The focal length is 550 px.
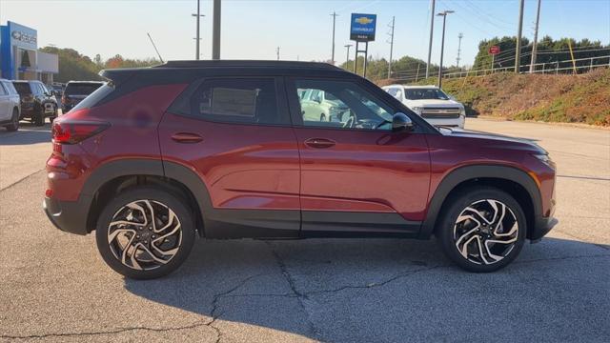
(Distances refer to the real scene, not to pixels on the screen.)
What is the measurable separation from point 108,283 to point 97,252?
844mm

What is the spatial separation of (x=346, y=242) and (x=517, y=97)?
40.6 meters

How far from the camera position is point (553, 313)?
160 inches

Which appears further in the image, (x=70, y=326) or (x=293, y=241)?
(x=293, y=241)

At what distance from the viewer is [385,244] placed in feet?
19.1

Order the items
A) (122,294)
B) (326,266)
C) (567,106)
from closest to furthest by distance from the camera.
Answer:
(122,294) → (326,266) → (567,106)

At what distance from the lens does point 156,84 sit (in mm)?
4555

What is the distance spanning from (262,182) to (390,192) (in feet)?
3.58

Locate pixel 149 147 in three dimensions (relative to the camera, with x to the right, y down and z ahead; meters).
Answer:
(-1.26, -0.20, 4.41)

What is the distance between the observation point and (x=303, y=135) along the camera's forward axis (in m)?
4.55

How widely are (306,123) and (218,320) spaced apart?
1759 millimetres

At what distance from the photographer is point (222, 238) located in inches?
184

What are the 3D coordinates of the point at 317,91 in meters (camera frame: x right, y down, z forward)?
(0.11, -0.70, 4.80)

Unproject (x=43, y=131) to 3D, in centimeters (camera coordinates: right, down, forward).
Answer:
(-911, -138, 1900)

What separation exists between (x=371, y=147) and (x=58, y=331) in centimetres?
271

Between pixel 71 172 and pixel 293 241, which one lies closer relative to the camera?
pixel 71 172

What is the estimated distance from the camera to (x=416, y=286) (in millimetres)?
4566

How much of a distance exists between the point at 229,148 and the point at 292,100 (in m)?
0.69

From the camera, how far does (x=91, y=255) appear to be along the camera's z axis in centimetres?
515

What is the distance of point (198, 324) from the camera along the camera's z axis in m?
3.78

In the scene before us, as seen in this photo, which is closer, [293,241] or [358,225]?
[358,225]

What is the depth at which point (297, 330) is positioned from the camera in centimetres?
374

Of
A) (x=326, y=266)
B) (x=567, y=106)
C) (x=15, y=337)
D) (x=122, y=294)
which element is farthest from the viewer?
(x=567, y=106)
